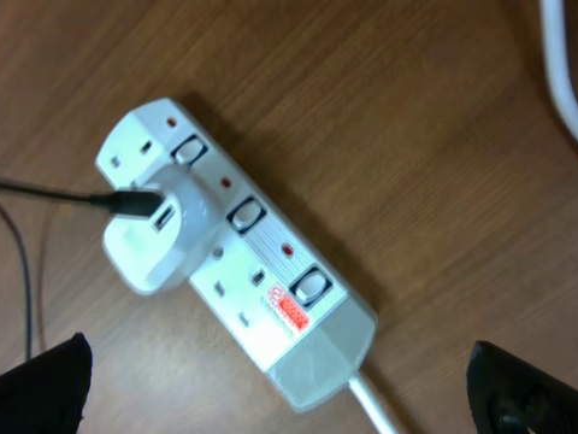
Q: In this picture, how far from the camera is the spot at (77, 145)? Use a full sentence.
A: The spot at (77, 145) sits 11.5 inches from the camera.
Q: Would you say the spot at (413, 69) lies more than 5.2 inches from where the camera is? Return a boolean.
A: true
Q: Estimate, in the real 3D scene, the distance from the spot at (413, 69) to the spot at (195, 358). Use a full sentence.
A: Going straight from the spot at (413, 69) to the spot at (195, 358) covers 8.8 inches.
Q: Depth of the spot at (195, 358) minus depth of the spot at (304, 352)? Use a full sentence.
A: Depth-wise, the spot at (195, 358) exceeds the spot at (304, 352) by 1.9 inches.
Q: Estimate the true distance between the spot at (77, 145) and the spot at (182, 228). Use a full sentence.
A: Measured point to point, the spot at (77, 145) and the spot at (182, 228) are 6.1 inches apart.
Q: What's the as-the-crow-flies distance from the spot at (304, 352) to the spot at (107, 359)? Use a full sentence.
A: Between the spot at (304, 352) and the spot at (107, 359), the distance is 6.4 inches.
